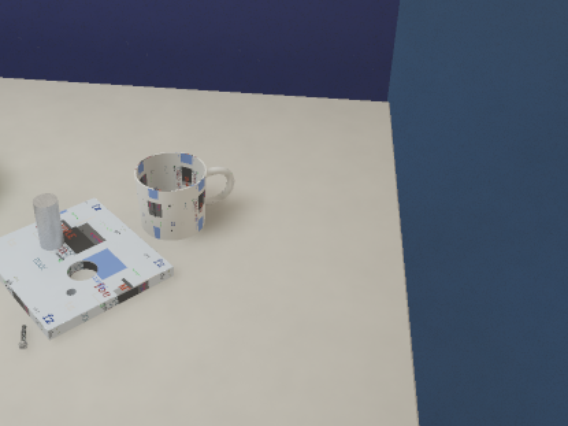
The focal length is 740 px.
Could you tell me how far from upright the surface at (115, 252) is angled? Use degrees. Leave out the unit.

90

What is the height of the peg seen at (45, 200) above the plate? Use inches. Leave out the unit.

2.6

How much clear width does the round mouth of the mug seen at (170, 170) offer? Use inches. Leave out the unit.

3.4

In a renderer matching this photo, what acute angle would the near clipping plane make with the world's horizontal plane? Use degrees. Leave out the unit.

53

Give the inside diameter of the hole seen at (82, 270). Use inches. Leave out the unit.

1.4

